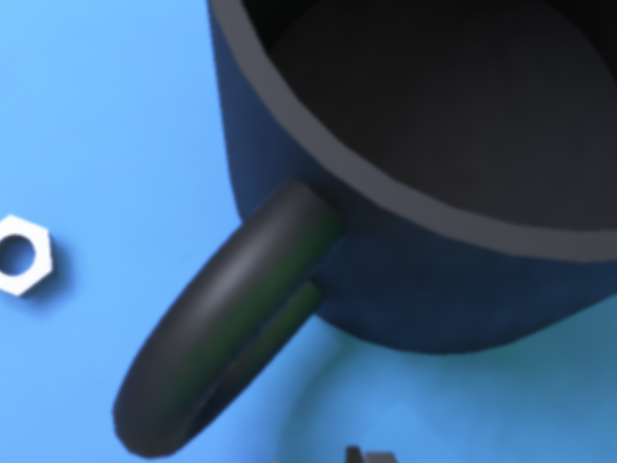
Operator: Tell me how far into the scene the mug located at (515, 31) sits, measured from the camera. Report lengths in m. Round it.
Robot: I'd estimate 0.20 meters.
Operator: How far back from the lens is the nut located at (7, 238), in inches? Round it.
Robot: The camera is 7 inches from the nut located at (7, 238).
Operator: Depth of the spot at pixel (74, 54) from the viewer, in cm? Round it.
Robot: Its depth is about 20 centimeters.
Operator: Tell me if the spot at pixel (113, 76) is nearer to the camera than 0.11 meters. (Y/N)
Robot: N
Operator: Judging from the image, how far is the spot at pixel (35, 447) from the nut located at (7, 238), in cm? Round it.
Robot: 4 centimeters or so.
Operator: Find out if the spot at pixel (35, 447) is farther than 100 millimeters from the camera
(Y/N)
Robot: Y
